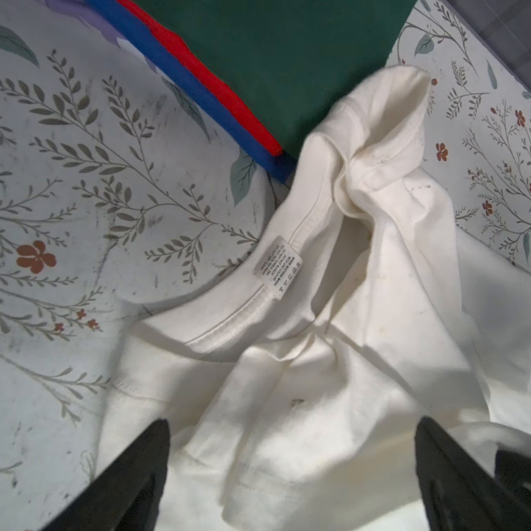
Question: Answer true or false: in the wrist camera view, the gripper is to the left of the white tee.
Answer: True.

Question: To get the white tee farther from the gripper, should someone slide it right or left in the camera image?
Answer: Right.

